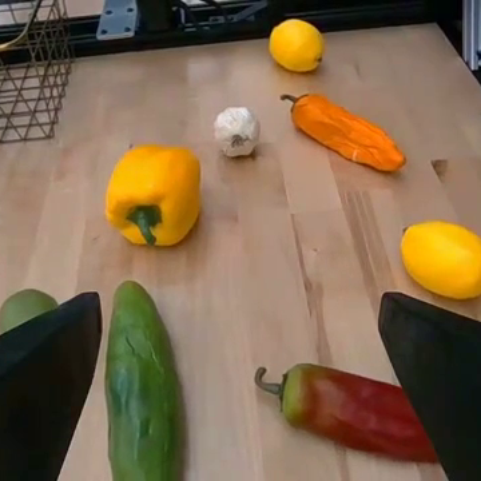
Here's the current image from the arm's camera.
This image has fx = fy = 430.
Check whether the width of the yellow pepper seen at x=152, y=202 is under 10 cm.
yep
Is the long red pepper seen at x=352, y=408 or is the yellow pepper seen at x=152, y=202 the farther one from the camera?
yellow pepper
